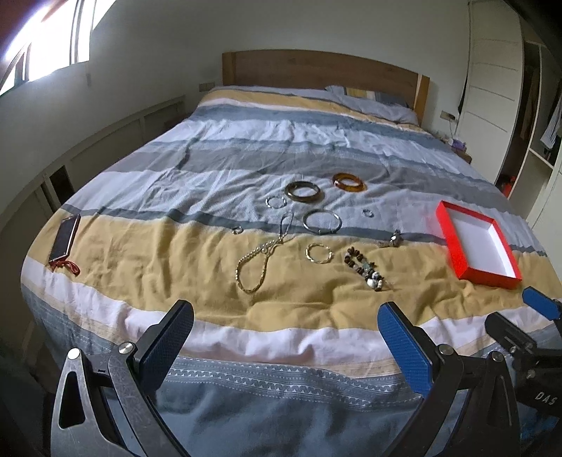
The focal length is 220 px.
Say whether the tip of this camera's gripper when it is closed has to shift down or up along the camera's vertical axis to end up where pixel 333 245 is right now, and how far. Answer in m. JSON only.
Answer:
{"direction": "up", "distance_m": 0.025}

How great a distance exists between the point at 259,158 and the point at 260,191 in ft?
0.60

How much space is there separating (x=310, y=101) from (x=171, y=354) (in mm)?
1590

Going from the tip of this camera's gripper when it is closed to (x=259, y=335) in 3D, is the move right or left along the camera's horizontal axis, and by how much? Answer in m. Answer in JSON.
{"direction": "left", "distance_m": 0.030}

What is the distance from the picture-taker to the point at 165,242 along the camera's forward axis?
12.81 inches

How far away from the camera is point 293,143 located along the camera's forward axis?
0.68m

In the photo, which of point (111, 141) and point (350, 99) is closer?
point (111, 141)

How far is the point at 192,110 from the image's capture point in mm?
1762

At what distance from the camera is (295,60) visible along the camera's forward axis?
136.4cm

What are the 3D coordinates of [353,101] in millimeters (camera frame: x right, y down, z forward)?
(518, -1052, 1356)

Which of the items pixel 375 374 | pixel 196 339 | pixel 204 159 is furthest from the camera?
pixel 204 159

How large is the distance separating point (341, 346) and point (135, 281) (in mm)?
307

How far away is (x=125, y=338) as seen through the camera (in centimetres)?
20.4

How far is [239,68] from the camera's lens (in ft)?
4.71

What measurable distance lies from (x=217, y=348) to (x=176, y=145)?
0.73 m

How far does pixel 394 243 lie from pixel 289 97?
1.38 m

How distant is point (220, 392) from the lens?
6.67 inches

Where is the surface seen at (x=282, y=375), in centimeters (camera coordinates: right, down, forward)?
(-0.4, 13.8, 19.0)

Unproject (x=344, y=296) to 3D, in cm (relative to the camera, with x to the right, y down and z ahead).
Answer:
(7.6, 7.4, 26.8)

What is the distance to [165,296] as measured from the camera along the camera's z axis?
0.26m

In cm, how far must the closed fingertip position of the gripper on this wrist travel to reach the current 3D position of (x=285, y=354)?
12.2

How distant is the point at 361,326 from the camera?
0.785ft

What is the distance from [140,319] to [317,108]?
1472 mm

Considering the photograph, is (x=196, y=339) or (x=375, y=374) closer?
(x=375, y=374)

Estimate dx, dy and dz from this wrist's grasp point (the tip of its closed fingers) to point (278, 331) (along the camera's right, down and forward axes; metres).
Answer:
(-0.008, 0.071, 0.103)

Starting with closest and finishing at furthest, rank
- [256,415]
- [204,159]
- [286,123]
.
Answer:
1. [256,415]
2. [204,159]
3. [286,123]

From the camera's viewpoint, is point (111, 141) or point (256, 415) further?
point (111, 141)
